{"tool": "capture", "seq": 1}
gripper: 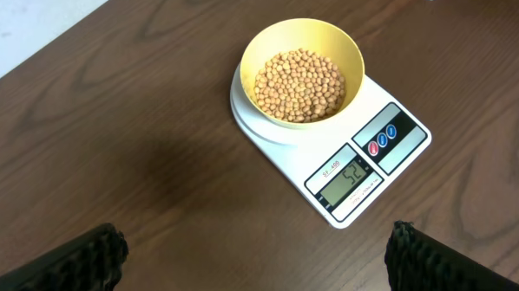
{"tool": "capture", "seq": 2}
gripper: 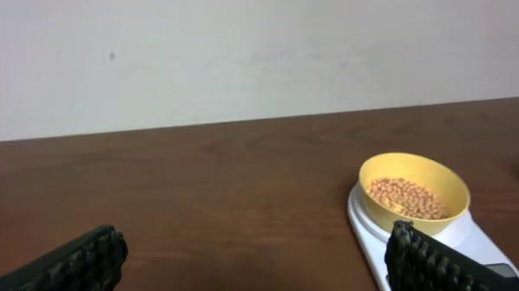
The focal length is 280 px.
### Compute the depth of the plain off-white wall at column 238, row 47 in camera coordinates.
562 mm

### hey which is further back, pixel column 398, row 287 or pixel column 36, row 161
pixel column 36, row 161

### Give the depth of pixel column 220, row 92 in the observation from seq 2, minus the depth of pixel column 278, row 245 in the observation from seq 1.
312 mm

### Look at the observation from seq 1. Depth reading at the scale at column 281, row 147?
312 mm

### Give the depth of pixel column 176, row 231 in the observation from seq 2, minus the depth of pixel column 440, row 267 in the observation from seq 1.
309 mm

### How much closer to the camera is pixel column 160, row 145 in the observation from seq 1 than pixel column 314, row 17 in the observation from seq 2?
207 mm

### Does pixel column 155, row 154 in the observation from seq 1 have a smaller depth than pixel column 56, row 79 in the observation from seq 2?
yes

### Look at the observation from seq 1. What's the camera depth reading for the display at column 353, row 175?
299 mm

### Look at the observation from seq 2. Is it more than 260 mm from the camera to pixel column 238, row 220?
yes

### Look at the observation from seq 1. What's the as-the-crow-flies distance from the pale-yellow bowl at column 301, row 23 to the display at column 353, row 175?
169 mm

